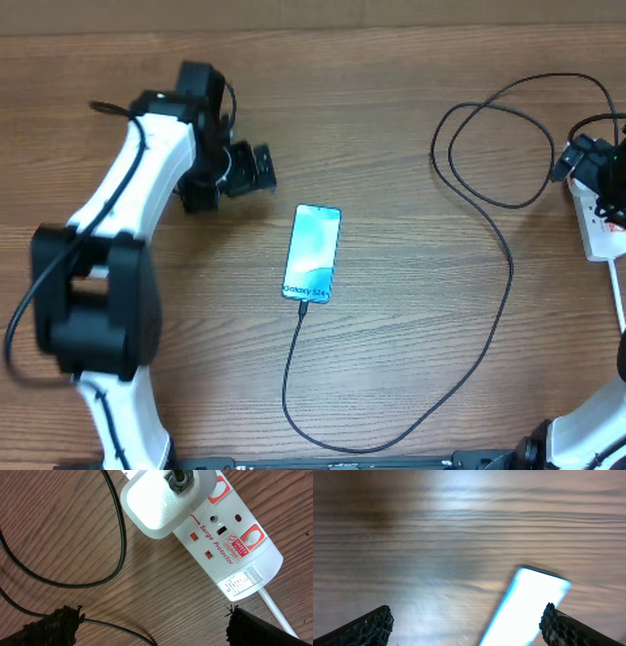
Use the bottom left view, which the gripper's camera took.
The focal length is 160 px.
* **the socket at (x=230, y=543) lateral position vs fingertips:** 2.7 inches right
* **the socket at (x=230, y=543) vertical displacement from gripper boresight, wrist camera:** 0.9 inches up
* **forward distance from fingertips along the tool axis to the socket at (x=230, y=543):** 2.6 inches
